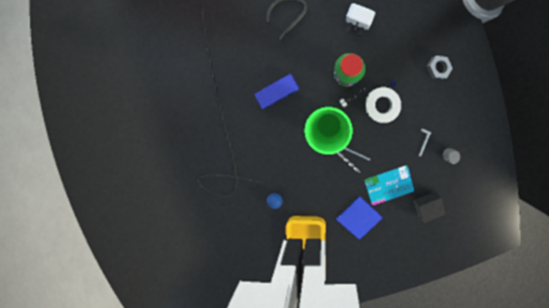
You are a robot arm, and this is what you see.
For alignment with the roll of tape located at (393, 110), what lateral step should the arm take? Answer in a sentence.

Laterally, the roll of tape located at (393, 110) lies away from the gripper tips by 129 mm right.

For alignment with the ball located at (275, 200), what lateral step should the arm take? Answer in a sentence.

Laterally, the ball located at (275, 200) lies away from the gripper tips by 81 mm left.

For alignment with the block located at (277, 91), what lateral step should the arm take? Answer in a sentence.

Laterally, the block located at (277, 91) lies away from the gripper tips by 72 mm left.

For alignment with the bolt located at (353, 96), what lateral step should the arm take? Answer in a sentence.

Laterally, the bolt located at (353, 96) lies away from the gripper tips by 60 mm right.

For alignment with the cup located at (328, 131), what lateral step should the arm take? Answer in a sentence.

Laterally, the cup located at (328, 131) lies away from the gripper tips by 16 mm right.

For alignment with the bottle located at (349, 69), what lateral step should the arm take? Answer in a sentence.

Laterally, the bottle located at (349, 69) lies away from the gripper tips by 43 mm right.

